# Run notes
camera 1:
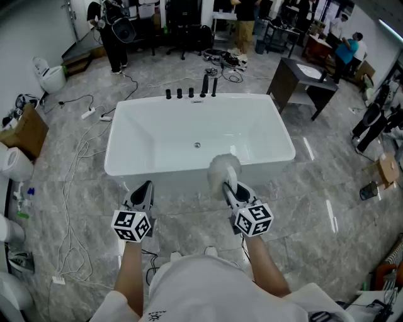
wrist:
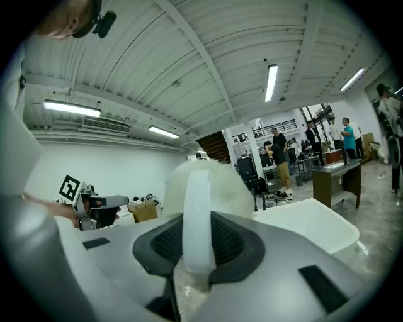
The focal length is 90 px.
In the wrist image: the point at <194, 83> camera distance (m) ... 1.5
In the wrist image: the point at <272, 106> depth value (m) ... 2.6
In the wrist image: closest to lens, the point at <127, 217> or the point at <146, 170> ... point at <127, 217>
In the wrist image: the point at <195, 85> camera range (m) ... 1.6
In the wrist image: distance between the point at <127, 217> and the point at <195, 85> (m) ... 3.2
